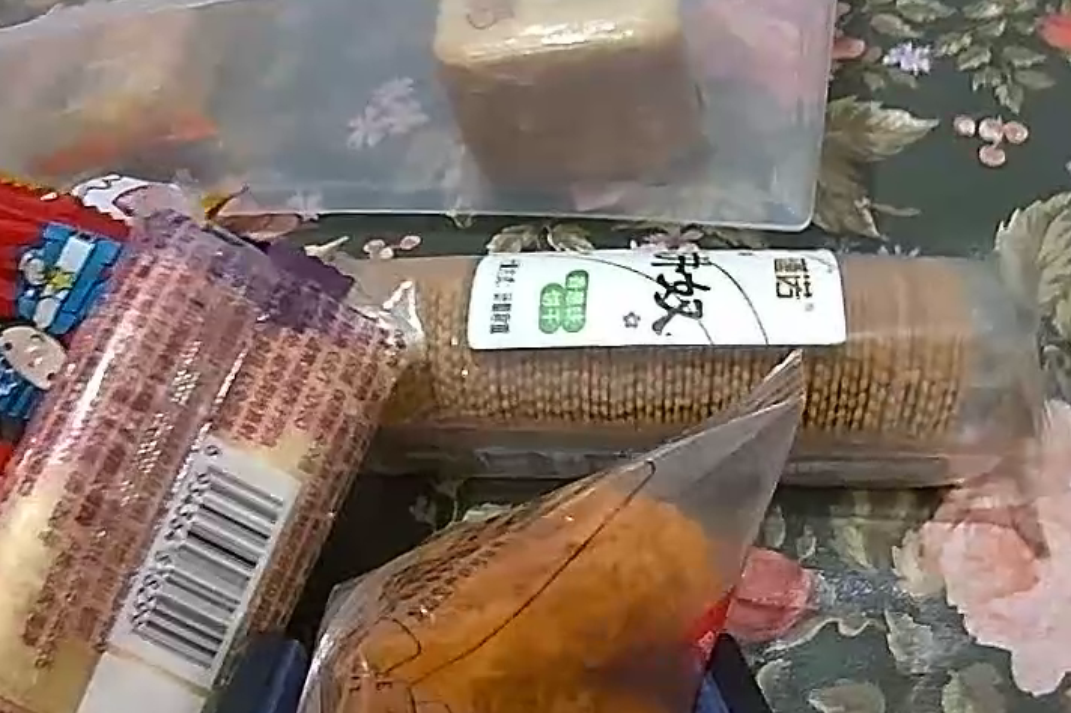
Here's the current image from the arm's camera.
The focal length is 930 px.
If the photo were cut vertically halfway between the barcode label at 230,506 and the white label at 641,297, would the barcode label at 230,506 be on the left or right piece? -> Left.
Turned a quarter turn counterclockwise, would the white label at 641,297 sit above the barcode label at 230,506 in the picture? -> Yes.
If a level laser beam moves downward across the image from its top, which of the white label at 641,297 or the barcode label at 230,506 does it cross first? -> The white label.
